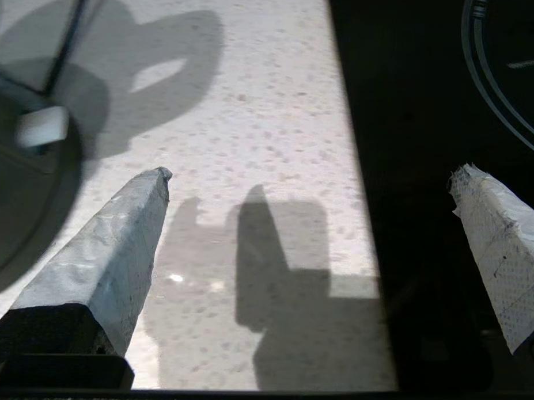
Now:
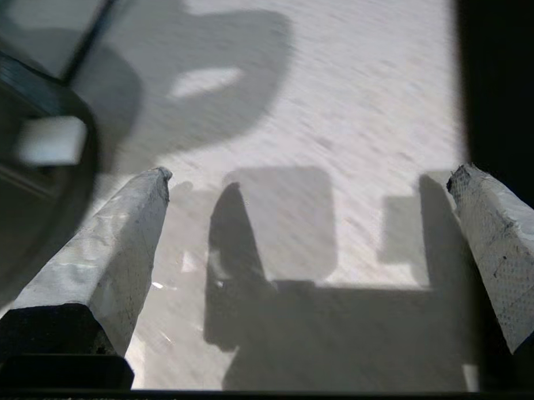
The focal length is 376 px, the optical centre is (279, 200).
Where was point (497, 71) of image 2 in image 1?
[365, 20]
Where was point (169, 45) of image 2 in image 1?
[123, 53]
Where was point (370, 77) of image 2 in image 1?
[278, 44]
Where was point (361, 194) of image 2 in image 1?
[282, 126]
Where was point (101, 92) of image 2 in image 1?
[77, 99]
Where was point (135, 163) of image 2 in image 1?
[113, 143]
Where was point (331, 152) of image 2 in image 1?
[257, 102]
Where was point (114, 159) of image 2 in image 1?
[96, 144]
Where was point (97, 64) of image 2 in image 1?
[70, 79]
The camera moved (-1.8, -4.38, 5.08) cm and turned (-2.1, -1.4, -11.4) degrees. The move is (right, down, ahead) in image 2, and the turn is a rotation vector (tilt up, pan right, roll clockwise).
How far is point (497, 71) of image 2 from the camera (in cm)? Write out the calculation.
In image 1: (365, 20)
Lens distortion: small
Without the rotation = (365, 20) rotated by (2.1, 1.4, 11.4) degrees = (412, 24)
Disparity in x = 412 − 497 = -85 px
Pixels from centre = 412 − 279 = 133 px
Depth = (focal length × move right − pixels from centre × move ahead) / disparity = (376 × (-1.8) − 133 × 5.08) / (-85) = (-676.8 − 675.64) / (-85) = -1352.44 / (-85) = 15.9 cm
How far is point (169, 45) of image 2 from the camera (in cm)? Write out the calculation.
In image 1: (123, 53)
Lens distortion: small
Without the rotation = (123, 53) rotated by (2.1, 1.4, 11.4) degrees = (165, 11)
Disparity in y = 11 − 45 = -34 px
Pixels from centre = 11 − 200 = -189 px
Depth = (focal length × move down − pixels from centre × move ahead) / disparity = (376 × (-4.38) − (-189) × 5.08) / (-34) = (-1646.88 − (-960.12)) / (-34) = -686.76 / (-34) = 20.2 cm
